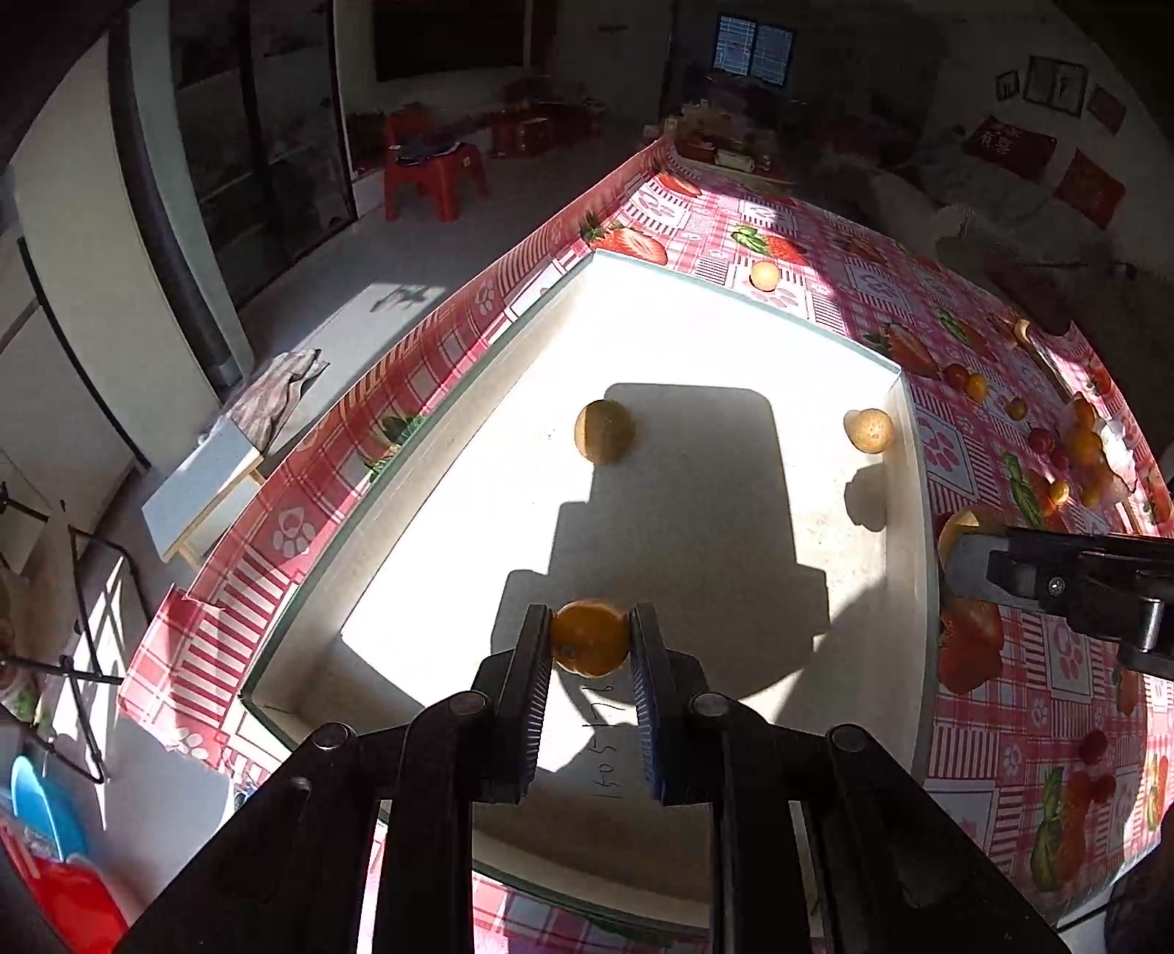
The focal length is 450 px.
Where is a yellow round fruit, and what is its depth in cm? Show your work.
Location: (588, 630)
Edge pixels: (589, 599), (589, 677)
Size in pixels = 677 - 599 = 78 px
Actual size ~ 2.1 cm
Depth = focal length * actual size / size in pixels = 450 * 2.1 / 78 = 12.1 cm
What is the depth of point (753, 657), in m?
0.15
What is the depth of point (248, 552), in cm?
11.8
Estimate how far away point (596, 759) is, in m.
0.13
